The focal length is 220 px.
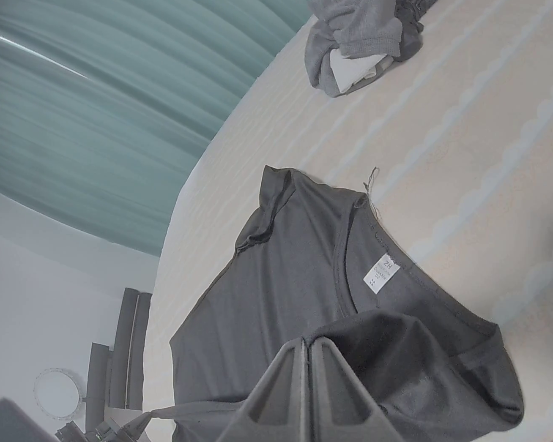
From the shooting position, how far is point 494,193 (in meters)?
0.119

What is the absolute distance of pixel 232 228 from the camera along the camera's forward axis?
0.481m

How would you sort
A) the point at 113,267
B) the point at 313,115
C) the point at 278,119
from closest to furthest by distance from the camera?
the point at 313,115 → the point at 278,119 → the point at 113,267

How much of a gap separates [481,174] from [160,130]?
178.3 centimetres

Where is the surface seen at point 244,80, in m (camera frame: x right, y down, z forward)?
(-0.226, -0.902, 1.281)

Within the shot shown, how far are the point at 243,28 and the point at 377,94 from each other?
1.301 meters

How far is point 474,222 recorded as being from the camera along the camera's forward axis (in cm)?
12.7

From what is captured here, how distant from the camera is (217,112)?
1.417 metres

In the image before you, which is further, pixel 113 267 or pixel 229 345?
pixel 113 267

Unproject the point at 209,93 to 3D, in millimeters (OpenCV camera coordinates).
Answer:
(-459, -839, 1320)

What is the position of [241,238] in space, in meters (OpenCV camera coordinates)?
(-0.062, 0.030, 0.380)

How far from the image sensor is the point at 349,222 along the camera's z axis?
0.218m

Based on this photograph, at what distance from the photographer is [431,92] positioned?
194mm

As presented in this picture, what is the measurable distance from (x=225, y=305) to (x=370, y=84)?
0.440 metres

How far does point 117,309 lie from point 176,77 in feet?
7.294

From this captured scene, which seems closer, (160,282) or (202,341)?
(202,341)

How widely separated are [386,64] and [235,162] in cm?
51.6

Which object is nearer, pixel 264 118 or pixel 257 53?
pixel 264 118

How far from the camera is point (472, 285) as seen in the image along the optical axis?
11.3 cm

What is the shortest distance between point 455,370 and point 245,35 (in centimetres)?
159.9

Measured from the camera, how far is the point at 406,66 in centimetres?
24.0

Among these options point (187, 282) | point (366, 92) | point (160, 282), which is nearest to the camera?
point (366, 92)

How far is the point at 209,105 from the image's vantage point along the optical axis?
1379 millimetres
